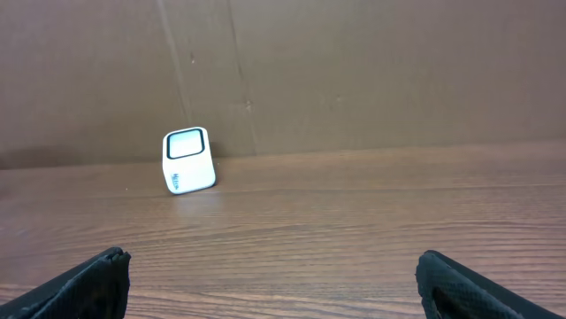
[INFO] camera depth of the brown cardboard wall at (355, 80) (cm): 55.9
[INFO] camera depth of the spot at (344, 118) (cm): 59.5
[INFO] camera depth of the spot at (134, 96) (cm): 65.8
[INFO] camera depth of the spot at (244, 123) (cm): 63.7
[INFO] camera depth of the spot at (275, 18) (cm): 53.7
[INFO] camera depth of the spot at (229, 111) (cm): 63.1
